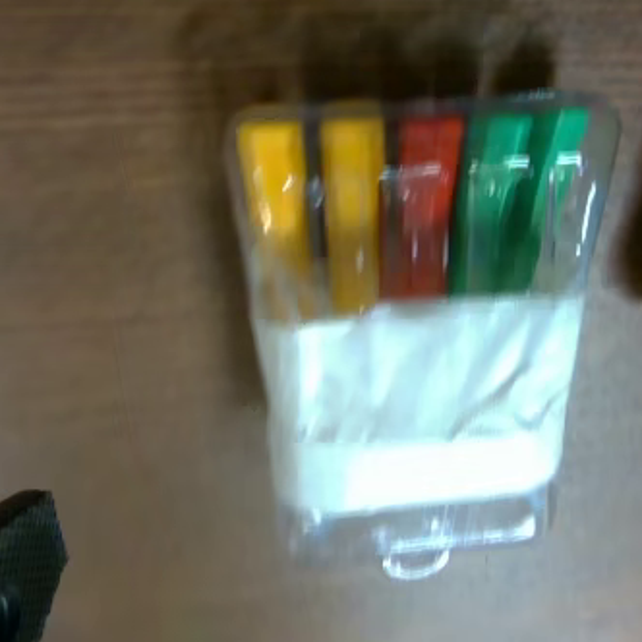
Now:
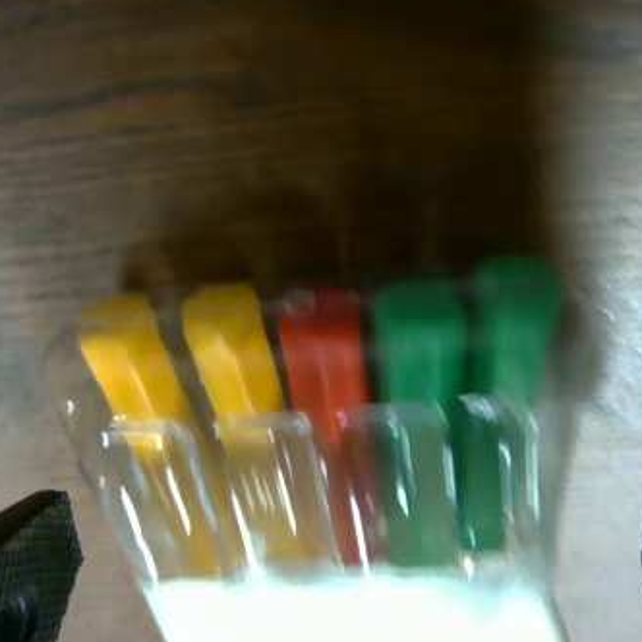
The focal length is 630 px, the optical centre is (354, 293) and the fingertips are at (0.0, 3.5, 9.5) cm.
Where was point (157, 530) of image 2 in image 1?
[303, 280]
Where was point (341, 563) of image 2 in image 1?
[444, 294]
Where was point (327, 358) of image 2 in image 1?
[445, 138]
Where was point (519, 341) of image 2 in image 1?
[567, 128]
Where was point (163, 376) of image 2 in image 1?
[304, 161]
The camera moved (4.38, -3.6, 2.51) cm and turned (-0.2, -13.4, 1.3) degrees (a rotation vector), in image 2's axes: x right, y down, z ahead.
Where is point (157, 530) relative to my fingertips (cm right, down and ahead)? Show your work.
In image 1: (303, 280)
Lens distortion: small
Without the rotation = (303, 280) rotated by (0.2, 13.4, -1.3) degrees = (451, 277)
Disparity in x = 451 - 157 = 294 px
Pixels from centre = 451 - 354 = 97 px
Depth = (focal length * move right - pixels from centre * move ahead) / disparity = (630 * 4.38 - 97 * 2.51) / 294 = (2759.4 - 243.47) / 294 = 2515.93 / 294 = 8.6 cm
Right of the camera = (x - centre x) * depth / focal length = (157 - 354) * 8.6 / 630 = -2.7 cm
Down from the camera = (y - centre y) * depth / focal length = (530 - 293) * 8.6 / 630 = 3.2 cm
From the fingertips = (right, down, depth) - fingertips = (-2.7, 3.2, 8.6) - (0.0, 3.5, 9.5) = (-2.7, -0.3, -0.9) cm
Between the fingers? maybe
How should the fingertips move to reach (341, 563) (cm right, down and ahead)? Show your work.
In image 1: (444, 294)
Lens distortion: small
Without the rotation = (444, 294) rotated by (0.2, 13.4, -1.3) degrees = (603, 288)
Disparity in y = 288 - 563 = -275 px
Pixels from centre = 288 - 293 = -5 px
Depth = (focal length * move down - pixels from centre * move ahead) / disparity = (630 * (-3.6) - (-5) * 2.51) / (-275) = (-2268 - (-12.55)) / (-275) = -2255.45 / (-275) = 8.2 cm
Right of the camera = (x - centre x) * depth / focal length = (341 - 354) * 8.2 / 630 = -0.2 cm
Down from the camera = (y - centre y) * depth / focal length = (563 - 293) * 8.2 / 630 = 3.5 cm
From the fingertips = (right, down, depth) - fingertips = (-0.2, 3.5, 8.2) - (0.0, 3.5, 9.5) = (-0.2, 0.0, -1.3) cm
Between the fingers? yes
